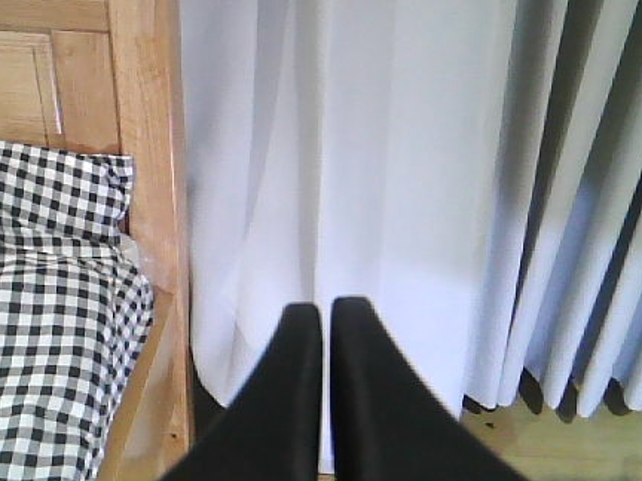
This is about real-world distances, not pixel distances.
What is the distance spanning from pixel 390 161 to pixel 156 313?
13.71 inches

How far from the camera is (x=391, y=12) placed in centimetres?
85.5

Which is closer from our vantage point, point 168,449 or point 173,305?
point 173,305

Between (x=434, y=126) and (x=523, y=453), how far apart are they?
666 millimetres

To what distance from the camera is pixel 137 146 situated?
841 mm

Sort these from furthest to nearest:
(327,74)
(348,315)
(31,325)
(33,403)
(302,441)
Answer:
(327,74) > (31,325) > (33,403) > (348,315) > (302,441)

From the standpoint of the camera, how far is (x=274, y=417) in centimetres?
8.5

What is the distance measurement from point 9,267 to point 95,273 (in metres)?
0.082

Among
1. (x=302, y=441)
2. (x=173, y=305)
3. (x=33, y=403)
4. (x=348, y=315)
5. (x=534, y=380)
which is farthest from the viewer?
(x=534, y=380)

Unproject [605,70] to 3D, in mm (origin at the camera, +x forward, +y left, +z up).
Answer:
(978, -383, 229)

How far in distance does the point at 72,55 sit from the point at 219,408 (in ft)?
2.181

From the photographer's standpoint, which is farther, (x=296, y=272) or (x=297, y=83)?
(x=296, y=272)

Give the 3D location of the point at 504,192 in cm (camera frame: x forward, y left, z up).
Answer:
(108.0, -26.9, 7.1)

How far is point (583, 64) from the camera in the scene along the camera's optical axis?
3.196ft

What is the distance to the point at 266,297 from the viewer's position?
3.355 ft

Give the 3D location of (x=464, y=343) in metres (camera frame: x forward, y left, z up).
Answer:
(1.065, -0.203, -0.145)

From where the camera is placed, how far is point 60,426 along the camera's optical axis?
0.638 m

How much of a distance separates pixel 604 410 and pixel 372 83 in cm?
84.7

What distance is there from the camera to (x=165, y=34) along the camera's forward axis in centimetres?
76.7

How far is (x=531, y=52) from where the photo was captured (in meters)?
0.966

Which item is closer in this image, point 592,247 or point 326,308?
point 326,308

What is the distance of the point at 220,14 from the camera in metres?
0.884

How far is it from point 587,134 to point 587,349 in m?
0.435
